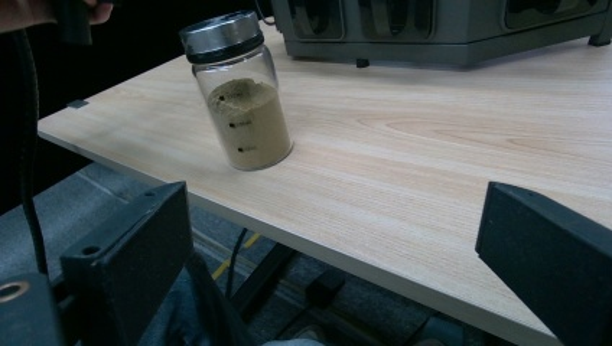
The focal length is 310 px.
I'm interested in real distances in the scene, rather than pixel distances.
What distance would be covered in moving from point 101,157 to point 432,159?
0.293 meters

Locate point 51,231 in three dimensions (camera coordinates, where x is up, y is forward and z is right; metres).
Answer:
(-0.219, 1.165, -0.951)

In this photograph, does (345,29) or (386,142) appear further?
(345,29)

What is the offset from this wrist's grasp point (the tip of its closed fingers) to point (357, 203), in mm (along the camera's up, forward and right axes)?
(-10, 58, 19)

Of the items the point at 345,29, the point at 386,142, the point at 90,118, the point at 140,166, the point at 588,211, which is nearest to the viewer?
the point at 588,211

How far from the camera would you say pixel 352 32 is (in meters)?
0.319

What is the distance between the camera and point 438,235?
143mm

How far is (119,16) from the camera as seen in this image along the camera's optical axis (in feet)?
3.393

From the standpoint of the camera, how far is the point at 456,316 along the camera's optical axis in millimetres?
122

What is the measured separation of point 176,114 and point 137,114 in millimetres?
64

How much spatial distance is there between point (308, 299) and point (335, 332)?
3.77 inches

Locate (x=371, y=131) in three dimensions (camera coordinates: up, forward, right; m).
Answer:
(0.030, 0.230, 0.048)

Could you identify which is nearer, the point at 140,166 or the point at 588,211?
the point at 588,211

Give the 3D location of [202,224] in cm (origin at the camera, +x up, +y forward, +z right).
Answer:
(-16.6, 101.2, -33.1)

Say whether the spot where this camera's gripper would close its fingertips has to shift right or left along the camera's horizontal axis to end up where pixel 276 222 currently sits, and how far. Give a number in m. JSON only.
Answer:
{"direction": "left", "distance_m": 0.025}

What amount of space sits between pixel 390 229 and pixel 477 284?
0.043 m

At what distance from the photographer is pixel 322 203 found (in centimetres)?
17.6

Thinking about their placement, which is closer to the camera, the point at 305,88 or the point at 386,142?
the point at 386,142

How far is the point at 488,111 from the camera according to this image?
22.0 cm

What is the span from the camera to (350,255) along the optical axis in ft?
0.472

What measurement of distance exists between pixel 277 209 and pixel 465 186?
0.335ft

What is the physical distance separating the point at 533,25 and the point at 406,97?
0.376ft

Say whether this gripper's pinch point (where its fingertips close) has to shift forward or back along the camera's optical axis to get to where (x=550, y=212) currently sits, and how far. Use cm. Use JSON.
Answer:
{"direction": "back", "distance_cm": 4.2}

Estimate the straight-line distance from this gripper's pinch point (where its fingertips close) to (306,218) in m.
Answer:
0.061

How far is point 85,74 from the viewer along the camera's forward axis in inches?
39.10

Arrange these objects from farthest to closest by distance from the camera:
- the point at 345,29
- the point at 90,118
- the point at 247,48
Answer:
the point at 90,118
the point at 345,29
the point at 247,48

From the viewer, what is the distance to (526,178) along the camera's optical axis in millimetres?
161
